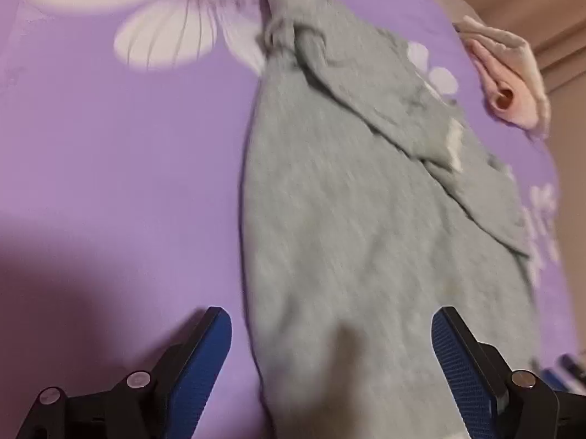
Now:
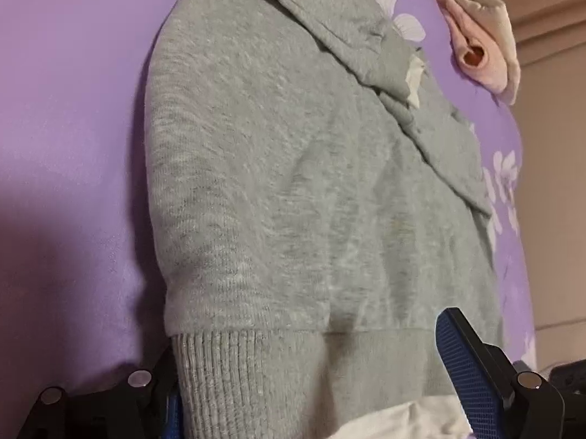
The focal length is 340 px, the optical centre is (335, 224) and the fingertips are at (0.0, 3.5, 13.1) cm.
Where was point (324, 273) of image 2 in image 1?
[398, 343]
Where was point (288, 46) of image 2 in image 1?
[348, 140]
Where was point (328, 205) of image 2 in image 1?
[395, 282]
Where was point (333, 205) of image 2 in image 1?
[399, 281]
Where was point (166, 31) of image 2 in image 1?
[253, 155]
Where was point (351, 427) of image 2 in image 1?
out of view
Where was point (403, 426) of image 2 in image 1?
out of view
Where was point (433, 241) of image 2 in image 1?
[480, 294]
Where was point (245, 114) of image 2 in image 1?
[327, 219]
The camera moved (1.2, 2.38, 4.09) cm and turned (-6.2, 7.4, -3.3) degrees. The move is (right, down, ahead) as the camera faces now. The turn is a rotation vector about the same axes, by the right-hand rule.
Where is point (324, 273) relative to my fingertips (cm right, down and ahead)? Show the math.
Match in image 1: (398, 343)
Lens distortion: too large to triangulate
Depth ≈ 14.4 cm
Right of the camera = (x − centre x) × depth / focal length = (324 − 335) × 14.4 / 340 = -0.5 cm
Down from the camera = (y − centre y) × depth / focal length = (273 − 224) × 14.4 / 340 = 2.1 cm
Offset = (right, down, depth) − fingertips = (-0.5, 2.1, 14.4) − (0.0, 3.5, 13.1) = (-0.5, -1.4, 1.3) cm
Between the fingers? no
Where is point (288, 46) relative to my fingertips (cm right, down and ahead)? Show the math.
Match in image 1: (348, 140)
Lens distortion: too large to triangulate
Depth ≈ 18.3 cm
Right of the camera ≈ -2.9 cm
Down from the camera ≈ -10.7 cm
Offset = (right, down, depth) − fingertips = (-2.9, -10.7, 18.3) − (0.0, 3.5, 13.1) = (-2.9, -14.2, 5.2) cm
Between the fingers? no
